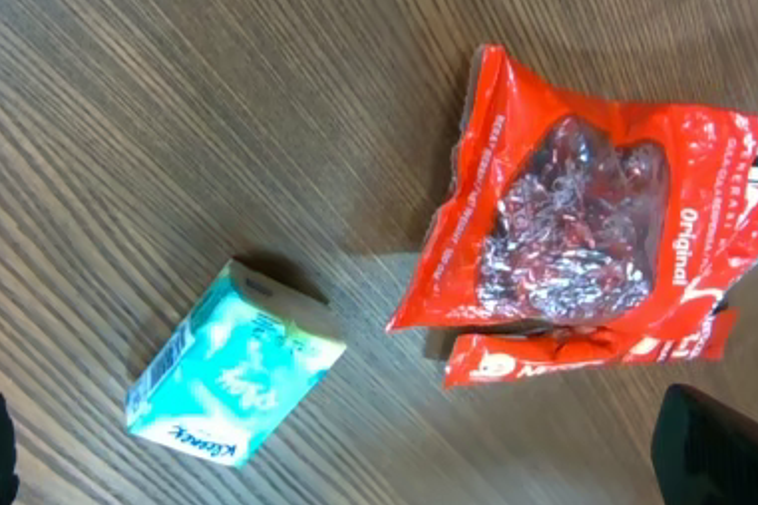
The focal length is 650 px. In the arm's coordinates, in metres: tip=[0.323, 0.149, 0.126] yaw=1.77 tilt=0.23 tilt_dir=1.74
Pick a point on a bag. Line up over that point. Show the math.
Bag: pixel (623, 199)
Spot straight below the gripper: (237, 107)
Gap right in the image ≈ 0.131 m
Gap up in the image ≈ -0.032 m
Image right, in the arm's axes = (cos(yaw), sin(yaw)) = (cos(1.77), sin(1.77)) = (-0.198, 0.980)
Image up, in the arm's axes = (-sin(yaw), cos(yaw)) = (-0.980, -0.198)
Move = gap right × image right + gap up × image up = 0.131 × (-0.198, 0.980) + (-0.032) × (-0.980, -0.198) = (0.005, 0.135) m
Goal = tip + move = (0.323, 0.149) + (0.005, 0.135) = (0.328, 0.284) m
Distance to move = √(0.005² + 0.135²) = 0.135 m
Lined up already (within 0.02 m)? 0.135 ≥ 0.02, so no
